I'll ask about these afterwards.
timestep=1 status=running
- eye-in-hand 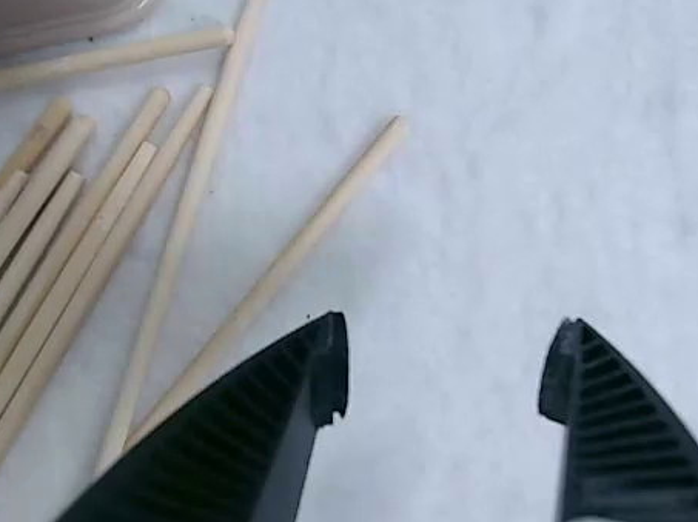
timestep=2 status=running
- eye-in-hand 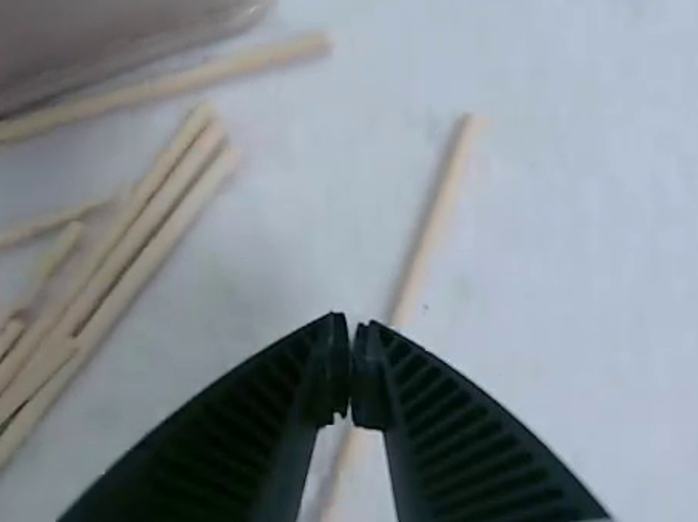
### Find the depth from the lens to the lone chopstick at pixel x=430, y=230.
Along the camera's viewing axis, the lone chopstick at pixel x=430, y=230 is 20.2 cm out.

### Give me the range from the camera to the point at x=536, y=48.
The distance between the lens and the point at x=536, y=48 is 20.4 cm.

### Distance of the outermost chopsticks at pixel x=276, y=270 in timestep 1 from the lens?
From where the picture was taken, the outermost chopsticks at pixel x=276, y=270 in timestep 1 is about 19.9 cm away.

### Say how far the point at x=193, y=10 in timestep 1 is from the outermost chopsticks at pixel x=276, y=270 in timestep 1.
The point at x=193, y=10 in timestep 1 and the outermost chopsticks at pixel x=276, y=270 in timestep 1 are 8.2 cm apart.

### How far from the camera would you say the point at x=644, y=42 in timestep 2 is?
The distance from the camera to the point at x=644, y=42 in timestep 2 comes out to 19.9 cm.

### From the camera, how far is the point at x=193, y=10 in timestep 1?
Judging by eye, the point at x=193, y=10 in timestep 1 is 20.9 cm from the camera.

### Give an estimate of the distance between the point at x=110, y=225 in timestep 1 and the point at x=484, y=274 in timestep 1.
The real-world distance between the point at x=110, y=225 in timestep 1 and the point at x=484, y=274 in timestep 1 is approximately 10.7 cm.

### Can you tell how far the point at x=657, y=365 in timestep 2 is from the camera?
Relative to the camera, the point at x=657, y=365 in timestep 2 sits at a depth of 18.8 cm.

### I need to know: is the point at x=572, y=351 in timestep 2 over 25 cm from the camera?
no

